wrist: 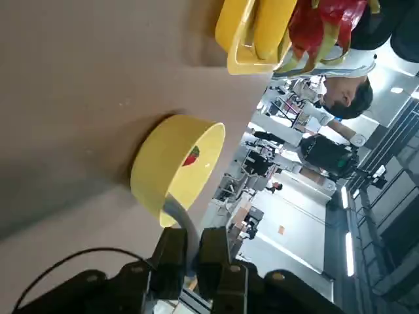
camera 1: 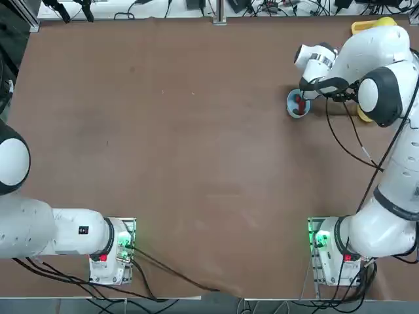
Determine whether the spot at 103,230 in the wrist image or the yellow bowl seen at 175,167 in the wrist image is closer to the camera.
The yellow bowl seen at 175,167 in the wrist image
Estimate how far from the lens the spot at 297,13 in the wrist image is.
Around 1.0 ft
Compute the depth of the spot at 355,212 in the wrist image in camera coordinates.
Around 19.5 ft
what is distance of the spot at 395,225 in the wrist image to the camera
Around 15.7 ft
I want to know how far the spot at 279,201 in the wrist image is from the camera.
Around 21.7 ft
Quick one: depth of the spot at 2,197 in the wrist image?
Around 0.4 ft
